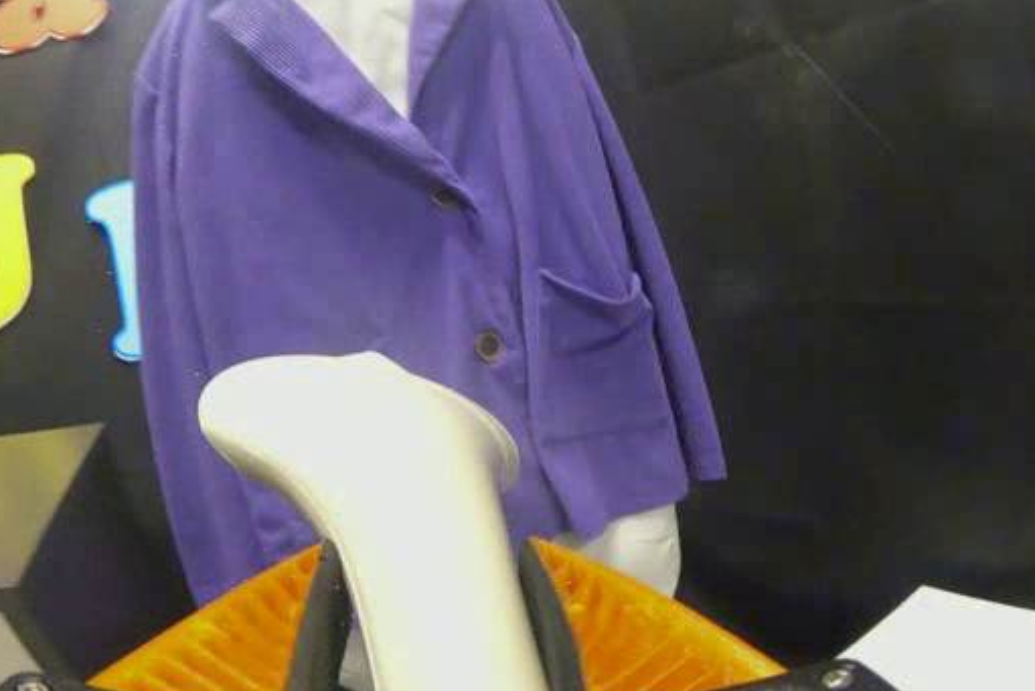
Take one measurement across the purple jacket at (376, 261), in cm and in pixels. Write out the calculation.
True span ≈ 40.8 cm
Opposite edges: (135, 267), (666, 255)
Span in the image = sqrt((666 - 135)^2 + (267 - 255)^2) = 531 px
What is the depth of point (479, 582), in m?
0.12
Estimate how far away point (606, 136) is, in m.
0.52
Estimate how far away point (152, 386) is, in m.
0.45
